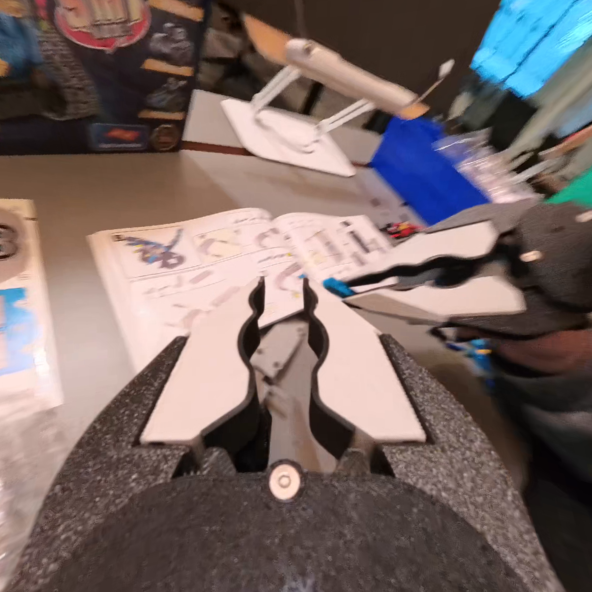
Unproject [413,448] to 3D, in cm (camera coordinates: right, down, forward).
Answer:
(2.7, 3.5, 6.1)

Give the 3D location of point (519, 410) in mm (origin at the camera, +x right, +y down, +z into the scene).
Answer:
(243, 125, 296)

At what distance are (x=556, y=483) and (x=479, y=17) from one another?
0.601 metres

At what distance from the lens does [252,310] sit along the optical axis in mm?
105

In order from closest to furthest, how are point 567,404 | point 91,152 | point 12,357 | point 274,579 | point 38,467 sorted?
1. point 274,579
2. point 38,467
3. point 12,357
4. point 567,404
5. point 91,152

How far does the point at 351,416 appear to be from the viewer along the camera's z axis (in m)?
0.067

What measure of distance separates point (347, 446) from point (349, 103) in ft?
15.253

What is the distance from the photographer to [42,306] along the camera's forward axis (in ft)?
0.549

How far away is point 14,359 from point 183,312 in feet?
0.310

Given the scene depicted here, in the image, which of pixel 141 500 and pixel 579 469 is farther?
pixel 579 469

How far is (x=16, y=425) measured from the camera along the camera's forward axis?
11.3cm

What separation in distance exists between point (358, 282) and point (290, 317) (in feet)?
0.246

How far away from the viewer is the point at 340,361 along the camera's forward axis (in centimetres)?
8.3

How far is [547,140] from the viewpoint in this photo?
3360 millimetres

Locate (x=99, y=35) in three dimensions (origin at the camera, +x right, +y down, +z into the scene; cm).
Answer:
(-14.5, -19.1, 20.3)

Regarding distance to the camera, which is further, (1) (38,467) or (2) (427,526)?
(1) (38,467)

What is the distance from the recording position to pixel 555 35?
173.07 inches

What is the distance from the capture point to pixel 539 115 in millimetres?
4966

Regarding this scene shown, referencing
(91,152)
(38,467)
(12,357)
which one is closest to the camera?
(38,467)

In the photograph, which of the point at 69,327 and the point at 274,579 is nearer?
the point at 274,579

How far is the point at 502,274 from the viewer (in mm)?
186

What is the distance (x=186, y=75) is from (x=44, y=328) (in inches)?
10.21

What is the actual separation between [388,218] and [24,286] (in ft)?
1.558
